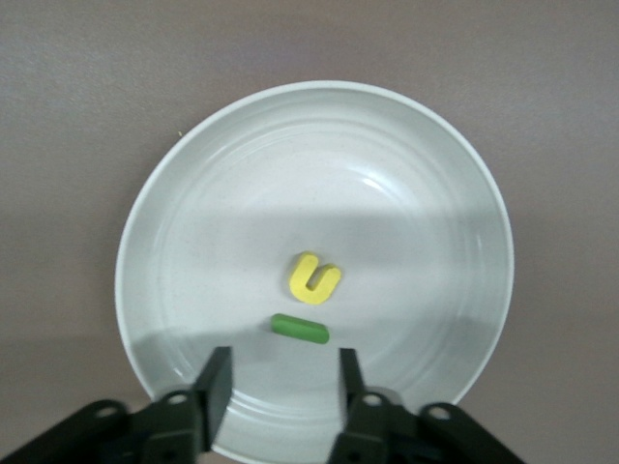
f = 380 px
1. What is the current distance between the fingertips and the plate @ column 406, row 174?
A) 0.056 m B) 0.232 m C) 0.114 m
C)
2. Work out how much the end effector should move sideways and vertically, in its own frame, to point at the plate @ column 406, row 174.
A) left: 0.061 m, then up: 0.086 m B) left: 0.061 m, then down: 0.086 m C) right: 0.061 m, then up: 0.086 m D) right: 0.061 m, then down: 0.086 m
C)
